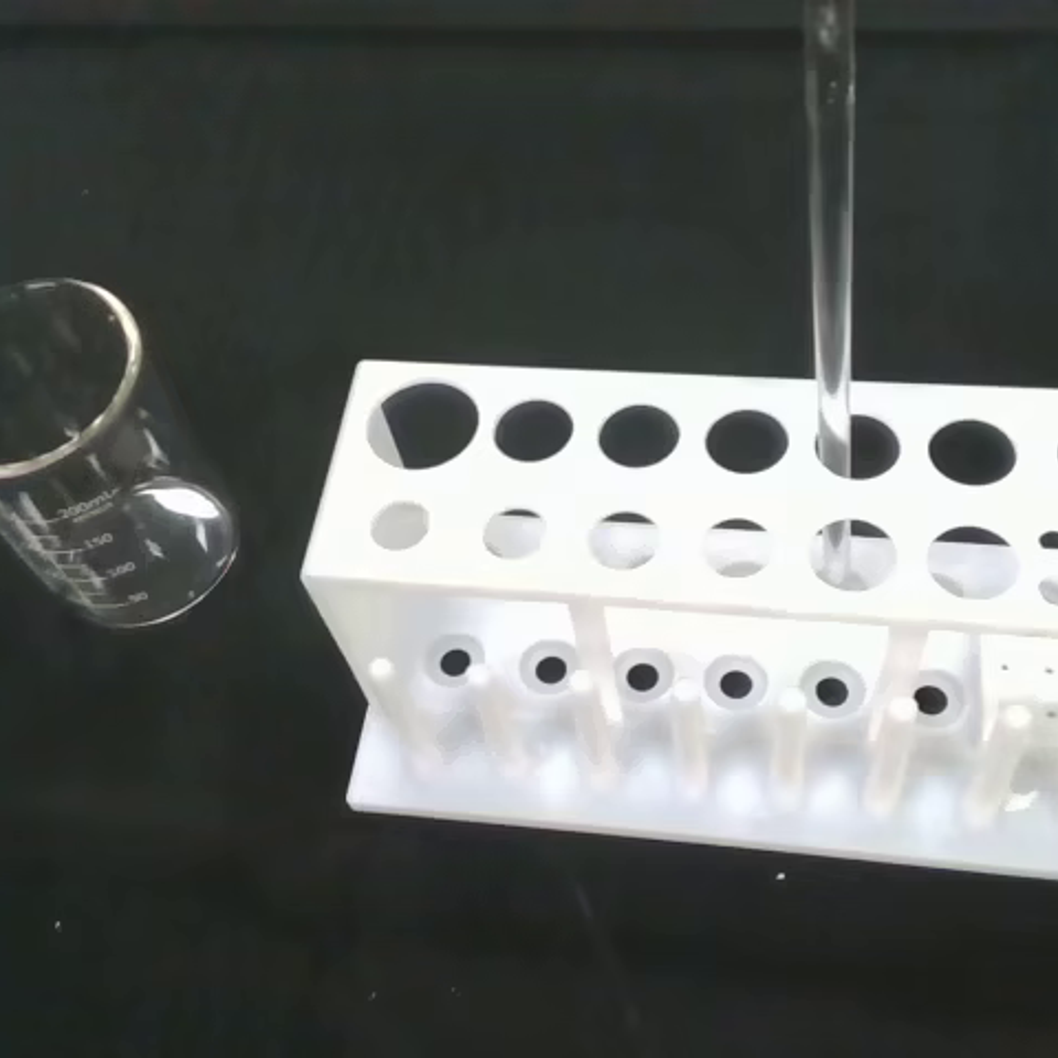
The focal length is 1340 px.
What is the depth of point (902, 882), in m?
0.377
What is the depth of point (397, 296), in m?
0.509
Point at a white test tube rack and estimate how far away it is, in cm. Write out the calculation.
Position in the image: (598, 633)
Edges: (762, 848), (781, 381)
Span in pixels = √((781 - 762)² + (848 - 381)²) = 467 px
Actual span ≈ 13.2 cm
Depth = focal length × actual span / span in pixels = 1340 × 13.2 / 467 = 37.9 cm
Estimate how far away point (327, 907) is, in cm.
38.9
